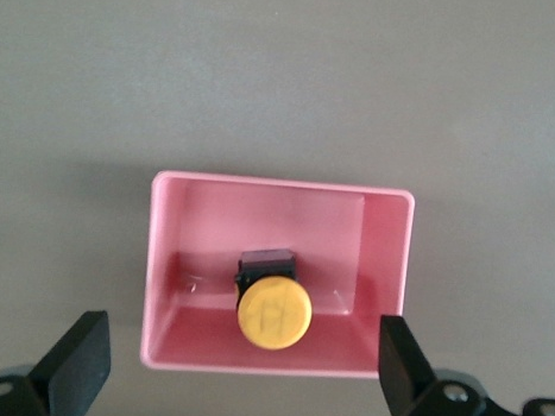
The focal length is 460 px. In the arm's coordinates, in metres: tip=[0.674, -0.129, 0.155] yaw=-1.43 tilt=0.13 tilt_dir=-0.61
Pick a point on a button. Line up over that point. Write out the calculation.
Button: pixel (273, 315)
Going straight down, the gripper lands at: (241, 239)
Error right in the picture ≈ 0.015 m
Error up in the picture ≈ -0.025 m
Picture right, in the arm's axes = (cos(yaw), sin(yaw)) = (cos(-1.43), sin(-1.43)) = (0.140, -0.990)
Picture up, in the arm's axes = (-sin(yaw), cos(yaw)) = (0.990, 0.140)
Move = error right · picture right + error up · picture up = 0.015 · (0.140, -0.990) + (-0.025) · (0.990, 0.140) = (-0.023, -0.018) m
New position = tip + move = (0.674, -0.129) + (-0.023, -0.018) = (0.651, -0.147) m
Length of the move = √((-0.023)² + (-0.018)²) = 0.029 m
Lined up already (within 0.02 m)? 0.029 ≥ 0.02, so no
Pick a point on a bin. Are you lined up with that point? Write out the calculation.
Bin: pixel (384, 251)
Going straight down, the gripper lands at: (241, 239)
Error right in the picture ≈ 0.088 m
Error up in the picture ≈ -0.002 m
Picture right, in the arm's axes = (cos(yaw), sin(yaw)) = (cos(-1.43), sin(-1.43)) = (0.140, -0.990)
Picture up, in the arm's axes = (-sin(yaw), cos(yaw)) = (0.990, 0.140)
Move = error right · picture right + error up · picture up = 0.088 · (0.140, -0.990) + (-0.002) · (0.990, 0.140) = (0.010, -0.087) m
New position = tip + move = (0.674, -0.129) + (0.010, -0.087) = (0.684, -0.216) m
Length of the move = √(0.010² + (-0.087)²) = 0.088 m
Lined up (within 0.02 m)? 0.088 ≥ 0.02, so no
